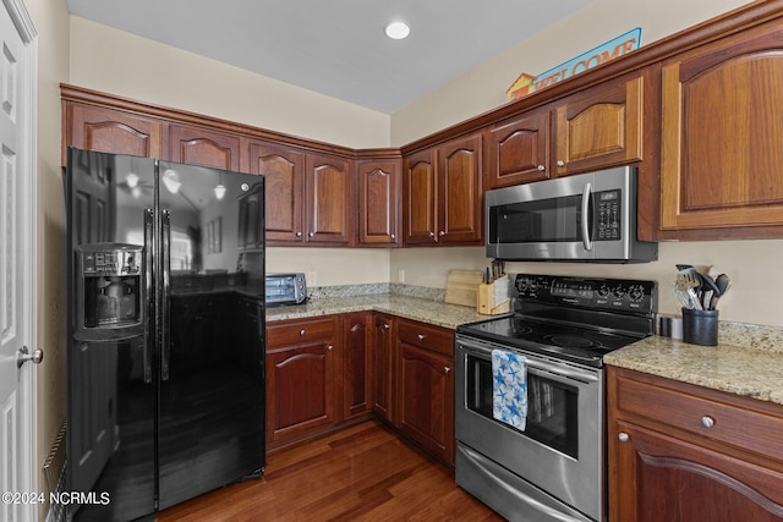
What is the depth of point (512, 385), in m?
1.68
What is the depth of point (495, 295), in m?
2.31
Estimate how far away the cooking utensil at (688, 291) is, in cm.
152.1
